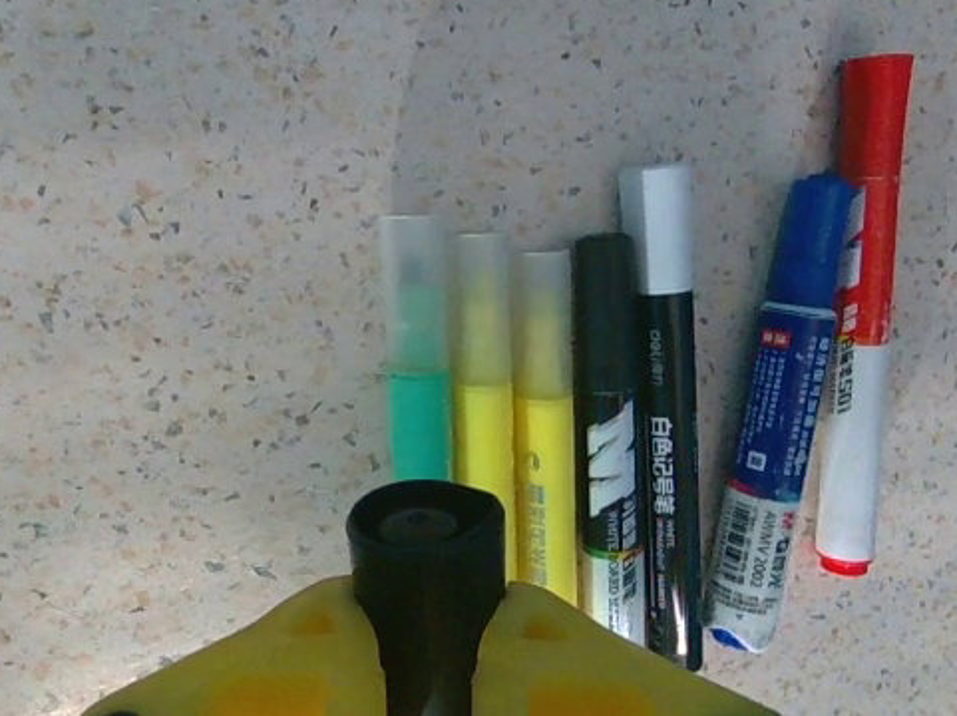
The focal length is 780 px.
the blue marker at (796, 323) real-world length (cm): 12.8
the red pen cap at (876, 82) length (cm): 3.0
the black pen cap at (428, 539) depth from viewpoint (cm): 8.3
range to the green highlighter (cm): 17.3
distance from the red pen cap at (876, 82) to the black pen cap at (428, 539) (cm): 18.6
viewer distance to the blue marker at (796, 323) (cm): 19.9
